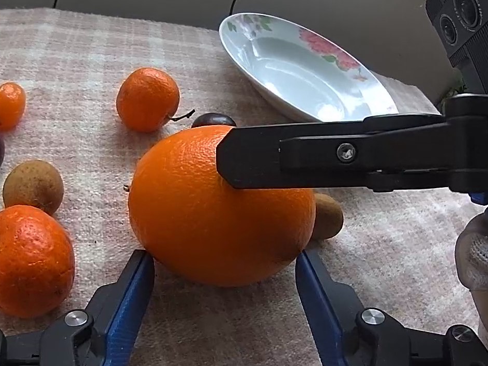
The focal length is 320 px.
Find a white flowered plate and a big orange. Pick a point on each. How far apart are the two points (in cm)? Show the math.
White flowered plate: pixel (305, 73), depth ≈ 30.0 cm
Big orange: pixel (220, 209), depth ≈ 10.0 cm
Offset in the image plane ≈ 13.7 cm
Depth offset = 30.0 - 10.0 = 20.0 cm
Distance = √(offset in the image plane² + depth offset²) = √(13.7² + 20.0²) = 24.2 cm
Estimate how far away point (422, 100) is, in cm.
43.8
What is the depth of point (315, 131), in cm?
8.8
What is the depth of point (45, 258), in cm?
8.8
